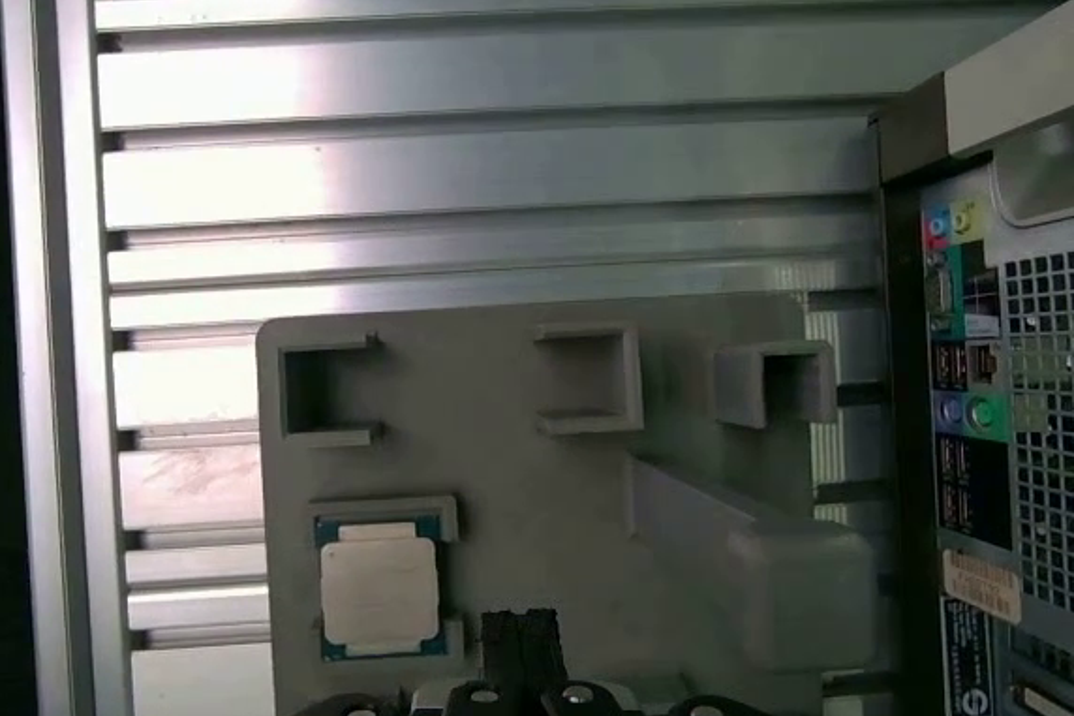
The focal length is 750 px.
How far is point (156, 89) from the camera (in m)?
0.295
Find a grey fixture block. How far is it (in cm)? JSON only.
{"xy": [596, 356], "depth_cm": 29.3}
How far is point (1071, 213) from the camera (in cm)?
22.0
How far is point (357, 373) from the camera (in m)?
0.293
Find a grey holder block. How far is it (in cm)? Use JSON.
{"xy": [780, 389], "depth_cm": 28.5}
